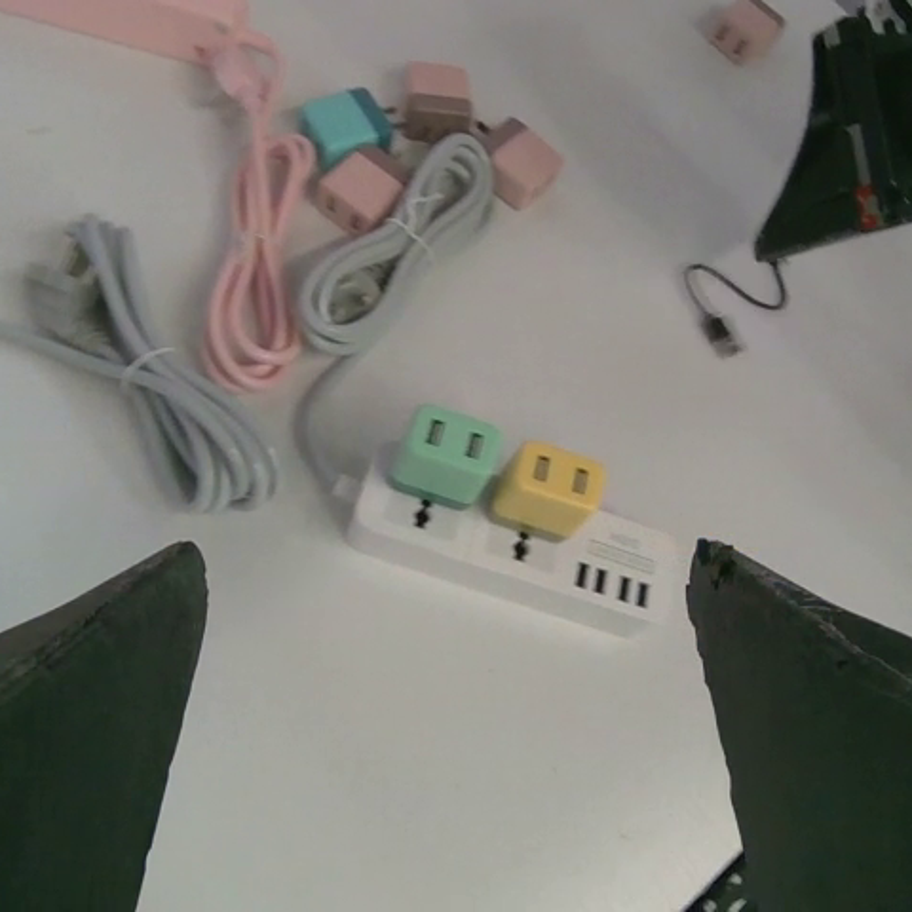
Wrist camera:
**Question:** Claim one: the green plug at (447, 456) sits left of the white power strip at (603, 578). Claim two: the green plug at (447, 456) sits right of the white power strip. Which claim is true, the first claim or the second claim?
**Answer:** the first claim

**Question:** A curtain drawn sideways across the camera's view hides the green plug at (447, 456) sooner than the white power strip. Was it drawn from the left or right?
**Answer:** left

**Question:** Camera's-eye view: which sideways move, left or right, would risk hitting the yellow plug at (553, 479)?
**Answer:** right

